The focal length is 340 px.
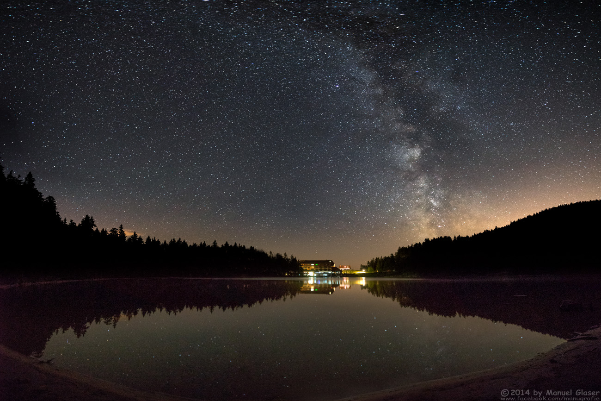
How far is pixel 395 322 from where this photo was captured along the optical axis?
2198cm

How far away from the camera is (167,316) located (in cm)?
2420

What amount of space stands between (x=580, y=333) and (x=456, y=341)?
5833 millimetres

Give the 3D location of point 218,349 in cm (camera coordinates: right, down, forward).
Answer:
(-359, 654, 1476)

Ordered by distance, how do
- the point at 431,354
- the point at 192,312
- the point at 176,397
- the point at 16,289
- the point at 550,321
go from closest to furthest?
1. the point at 176,397
2. the point at 431,354
3. the point at 550,321
4. the point at 192,312
5. the point at 16,289

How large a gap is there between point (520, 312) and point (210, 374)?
23786mm

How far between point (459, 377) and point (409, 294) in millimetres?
36260

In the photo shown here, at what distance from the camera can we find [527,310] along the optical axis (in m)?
25.6

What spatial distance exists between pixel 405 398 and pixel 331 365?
4.19 meters

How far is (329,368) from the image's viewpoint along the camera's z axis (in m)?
12.1

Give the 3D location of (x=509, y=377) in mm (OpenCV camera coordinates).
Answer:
(6070, 5131, 9734)

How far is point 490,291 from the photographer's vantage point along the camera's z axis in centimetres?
4781

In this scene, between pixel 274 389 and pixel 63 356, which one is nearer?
pixel 274 389

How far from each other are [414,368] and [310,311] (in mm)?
16181

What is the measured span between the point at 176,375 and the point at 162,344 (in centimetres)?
499

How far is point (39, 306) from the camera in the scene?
27.7 metres

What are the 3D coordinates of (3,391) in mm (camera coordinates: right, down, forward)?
(-7311, 4705, 8258)

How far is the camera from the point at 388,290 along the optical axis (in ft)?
179

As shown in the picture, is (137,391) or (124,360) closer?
(137,391)

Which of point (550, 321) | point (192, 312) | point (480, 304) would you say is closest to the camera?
point (550, 321)

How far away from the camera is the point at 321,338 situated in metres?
17.2

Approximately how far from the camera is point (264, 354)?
45.8 ft
